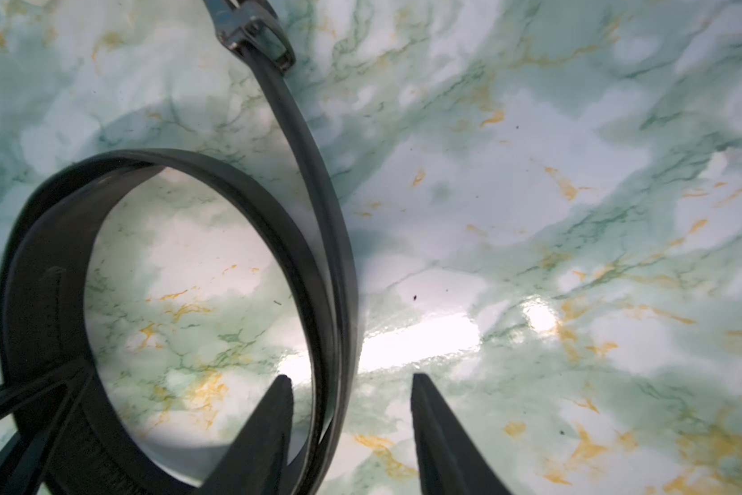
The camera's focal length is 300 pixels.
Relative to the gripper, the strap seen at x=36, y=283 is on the left.
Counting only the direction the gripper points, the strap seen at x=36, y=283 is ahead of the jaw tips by 6.8 centimetres.
